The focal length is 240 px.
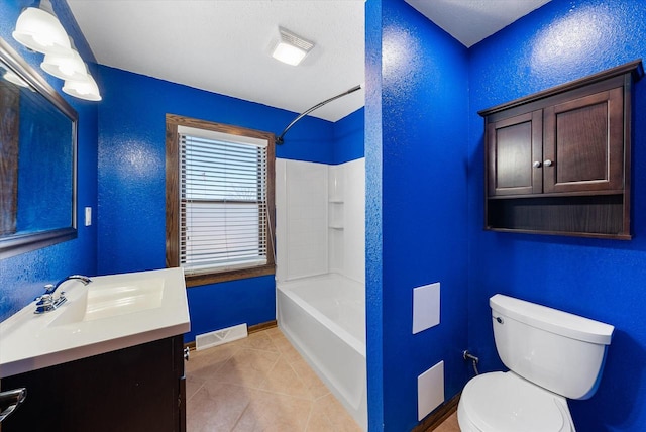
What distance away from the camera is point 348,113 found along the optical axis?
9.38ft

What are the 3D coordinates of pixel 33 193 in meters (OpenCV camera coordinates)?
(-1.23, -0.10, 1.01)

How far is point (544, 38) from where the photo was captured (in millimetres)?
1325

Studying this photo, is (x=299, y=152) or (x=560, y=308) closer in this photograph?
(x=560, y=308)

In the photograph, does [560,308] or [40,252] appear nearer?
[40,252]

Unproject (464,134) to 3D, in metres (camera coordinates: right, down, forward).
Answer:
(0.97, -0.56, 1.63)

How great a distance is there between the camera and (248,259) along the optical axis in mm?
2613

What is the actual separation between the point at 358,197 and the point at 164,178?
1920mm

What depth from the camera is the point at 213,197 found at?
241cm

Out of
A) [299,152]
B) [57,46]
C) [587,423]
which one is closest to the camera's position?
[57,46]

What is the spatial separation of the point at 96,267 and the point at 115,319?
143cm

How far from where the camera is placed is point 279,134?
8.87 ft

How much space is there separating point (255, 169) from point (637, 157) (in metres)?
2.67

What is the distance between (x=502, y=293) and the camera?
1.52 metres

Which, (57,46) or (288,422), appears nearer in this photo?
(57,46)

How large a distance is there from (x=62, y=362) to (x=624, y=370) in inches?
88.7

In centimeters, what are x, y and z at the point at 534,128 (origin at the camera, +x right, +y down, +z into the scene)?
(112, -46, 126)

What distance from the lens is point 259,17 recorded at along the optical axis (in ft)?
4.73

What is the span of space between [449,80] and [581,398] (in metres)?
1.82

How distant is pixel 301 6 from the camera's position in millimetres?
1350

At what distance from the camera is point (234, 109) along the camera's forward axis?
245cm

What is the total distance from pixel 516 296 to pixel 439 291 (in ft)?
1.51

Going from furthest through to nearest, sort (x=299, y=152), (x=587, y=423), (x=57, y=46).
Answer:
(x=299, y=152), (x=587, y=423), (x=57, y=46)
